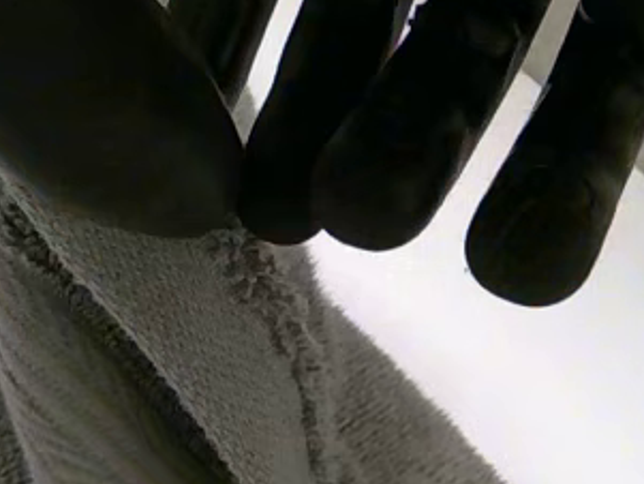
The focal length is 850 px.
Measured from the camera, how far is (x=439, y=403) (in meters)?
0.303

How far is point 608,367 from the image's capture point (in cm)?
39.0

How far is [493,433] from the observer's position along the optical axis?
1.008 feet

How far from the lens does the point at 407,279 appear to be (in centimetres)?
35.2

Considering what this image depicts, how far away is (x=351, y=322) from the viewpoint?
30.5cm

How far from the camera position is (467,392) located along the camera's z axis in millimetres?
316

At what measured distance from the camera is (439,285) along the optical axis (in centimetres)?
36.1

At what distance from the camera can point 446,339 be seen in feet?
1.097
